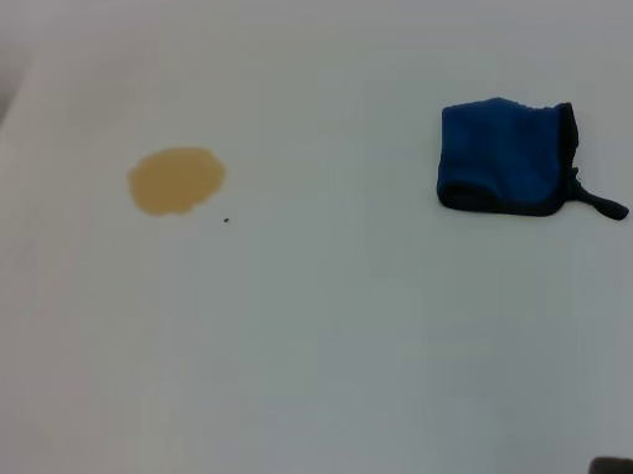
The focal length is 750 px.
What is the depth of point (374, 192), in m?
0.61
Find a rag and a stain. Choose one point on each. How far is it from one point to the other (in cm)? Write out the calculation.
Rag: at (507, 158), depth ≈ 61.2 cm
Stain: at (176, 180), depth ≈ 62.0 cm
Difference in the image plane ≈ 26.9 cm
Depth difference = 62.0 − 61.2 = 0.8 cm
Distance = √(difference in the image plane² + depth difference²) = √(26.9² + 0.8²) = 26.9 cm
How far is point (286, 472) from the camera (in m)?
0.49
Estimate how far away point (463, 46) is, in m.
0.70
